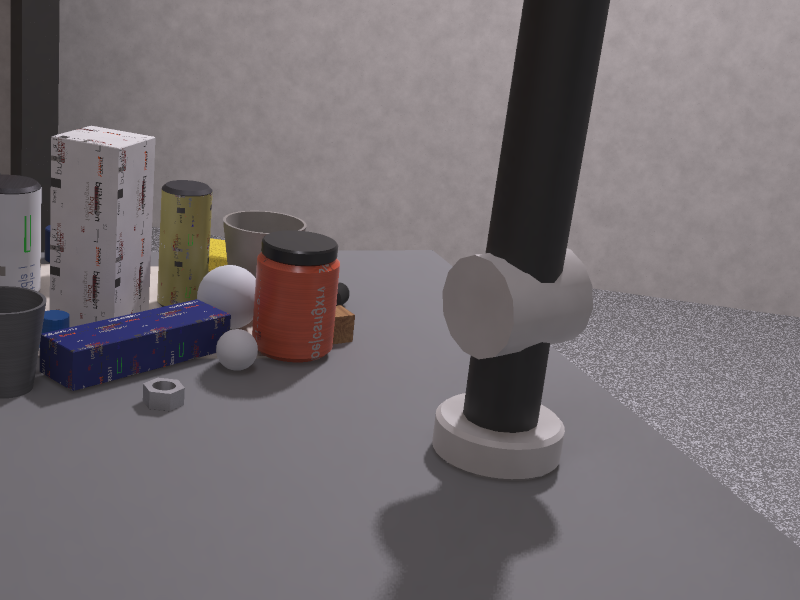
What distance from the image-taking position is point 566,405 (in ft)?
3.787

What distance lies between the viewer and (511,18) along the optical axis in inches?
158.19

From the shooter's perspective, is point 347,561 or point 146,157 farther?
point 146,157

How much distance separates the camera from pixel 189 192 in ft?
4.049

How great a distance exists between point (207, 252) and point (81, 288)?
0.512 feet

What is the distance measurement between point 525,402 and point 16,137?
3.420 m

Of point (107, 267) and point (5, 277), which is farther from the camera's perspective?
point (5, 277)

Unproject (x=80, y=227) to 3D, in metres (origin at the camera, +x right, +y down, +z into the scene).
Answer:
(-0.307, -0.070, 1.145)

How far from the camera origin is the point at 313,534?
2.876 ft

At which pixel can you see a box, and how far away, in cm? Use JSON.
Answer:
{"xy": [131, 343], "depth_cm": 109.4}

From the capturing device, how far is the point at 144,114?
4292 mm

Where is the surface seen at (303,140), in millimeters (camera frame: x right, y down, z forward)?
(-343, -568, 4244)

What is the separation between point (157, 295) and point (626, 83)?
3023mm

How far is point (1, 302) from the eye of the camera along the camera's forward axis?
1.066 meters

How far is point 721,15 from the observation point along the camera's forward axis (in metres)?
3.926

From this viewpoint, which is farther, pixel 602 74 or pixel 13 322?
pixel 602 74

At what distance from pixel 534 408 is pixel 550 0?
33.5 centimetres

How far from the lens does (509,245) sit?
3.110ft
